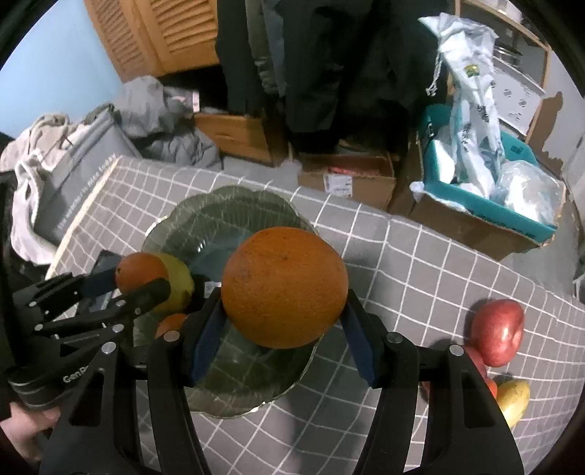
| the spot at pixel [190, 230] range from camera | 29.6 cm. |
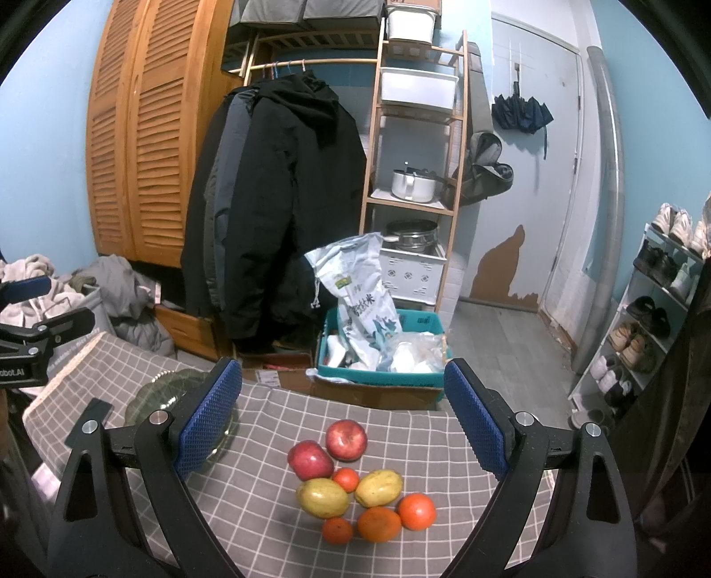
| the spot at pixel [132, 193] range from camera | 76.2 cm. |
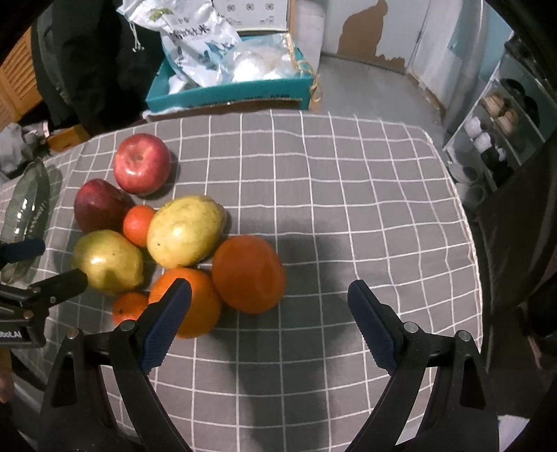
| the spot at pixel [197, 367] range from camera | 15.9 cm. |
